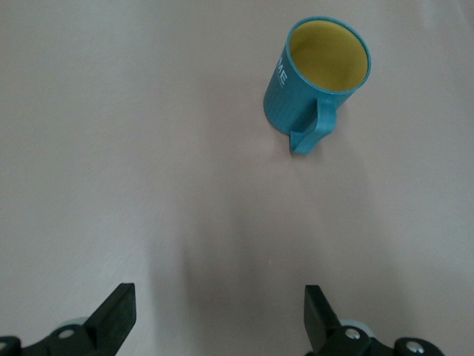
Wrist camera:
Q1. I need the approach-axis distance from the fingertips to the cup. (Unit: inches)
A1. Approx. 6 inches.

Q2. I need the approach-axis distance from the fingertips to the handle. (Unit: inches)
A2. Approx. 5 inches.

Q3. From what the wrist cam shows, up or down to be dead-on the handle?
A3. Up.

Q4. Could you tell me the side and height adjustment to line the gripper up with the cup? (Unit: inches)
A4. 4 inches to the right, 7 inches up.

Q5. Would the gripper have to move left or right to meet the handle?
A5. Right.

